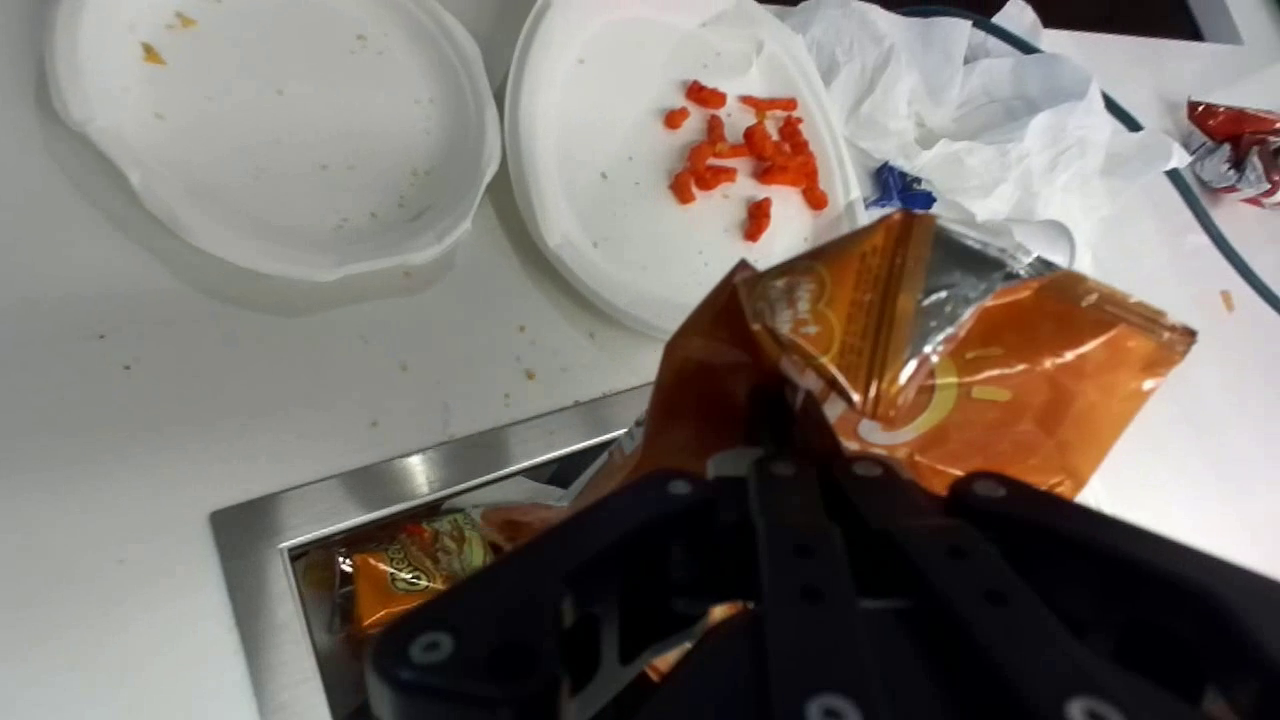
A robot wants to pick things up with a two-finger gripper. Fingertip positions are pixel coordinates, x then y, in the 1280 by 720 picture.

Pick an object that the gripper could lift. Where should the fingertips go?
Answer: [[726, 211], [773, 237]]

